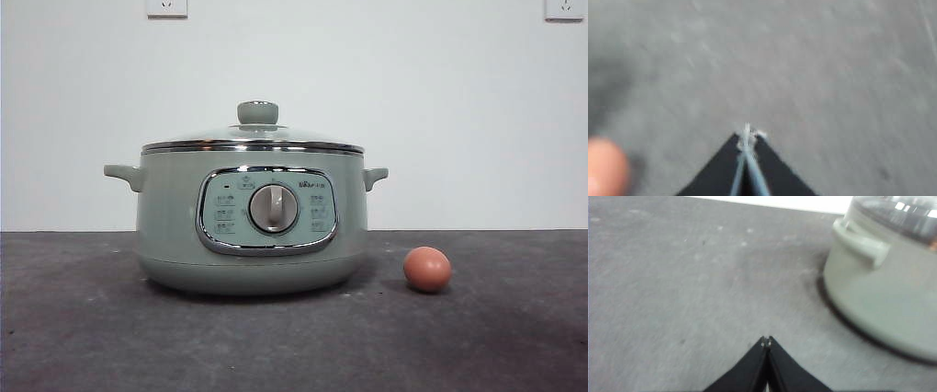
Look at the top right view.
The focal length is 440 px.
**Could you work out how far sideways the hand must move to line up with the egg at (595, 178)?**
106 mm to the left

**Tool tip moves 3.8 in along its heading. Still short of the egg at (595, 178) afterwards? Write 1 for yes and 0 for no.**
1

